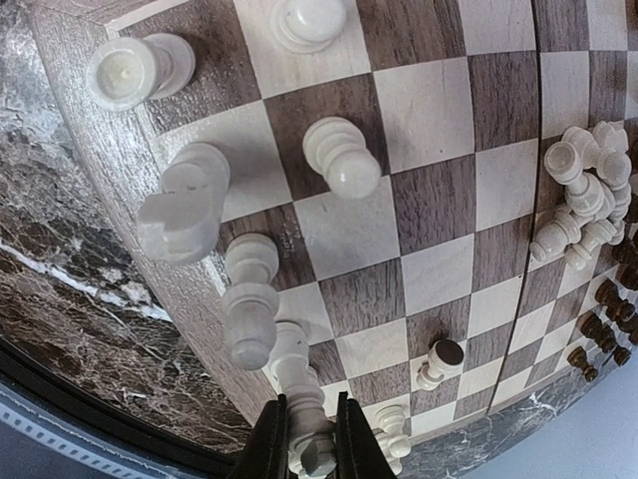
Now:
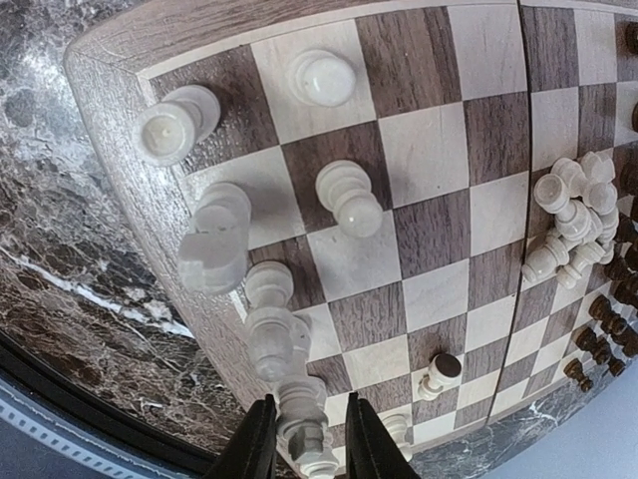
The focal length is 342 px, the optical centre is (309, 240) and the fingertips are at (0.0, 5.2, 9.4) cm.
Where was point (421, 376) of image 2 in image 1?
[420, 364]
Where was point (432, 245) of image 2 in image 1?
[434, 218]
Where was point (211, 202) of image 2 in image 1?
[183, 161]
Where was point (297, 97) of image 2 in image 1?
[281, 42]
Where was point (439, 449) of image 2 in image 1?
[437, 440]
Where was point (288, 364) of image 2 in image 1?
[270, 350]
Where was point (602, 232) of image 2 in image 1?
[614, 208]
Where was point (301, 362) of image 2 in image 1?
[289, 349]
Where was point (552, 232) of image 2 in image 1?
[562, 207]
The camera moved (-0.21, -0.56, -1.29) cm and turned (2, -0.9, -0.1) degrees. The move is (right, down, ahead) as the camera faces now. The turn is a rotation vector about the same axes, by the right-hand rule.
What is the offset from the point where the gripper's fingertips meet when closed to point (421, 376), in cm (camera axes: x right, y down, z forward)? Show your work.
In image 1: (420, 364)
Lens distortion: too large to triangulate
Estimated depth ≈ 16.1 cm
Right of the camera ≈ 5.8 cm
Down from the camera ≈ 7.0 cm
Offset = (right, down, depth) - fingertips = (5.8, 7.0, 16.1) - (0.0, 5.2, 9.4) = (5.8, 1.8, 6.7) cm
Would the fingertips close on that exact spot? no
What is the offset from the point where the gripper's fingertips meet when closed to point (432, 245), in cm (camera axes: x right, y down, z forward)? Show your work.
In image 1: (434, 218)
Lens distortion: too large to triangulate
Estimated depth ≈ 12.0 cm
Right of the camera ≈ 4.5 cm
Down from the camera ≈ 0.2 cm
Offset = (right, down, depth) - fingertips = (4.5, 0.2, 12.0) - (0.0, 5.2, 9.4) = (4.5, -5.0, 2.6) cm
Would the fingertips close on that exact spot? no
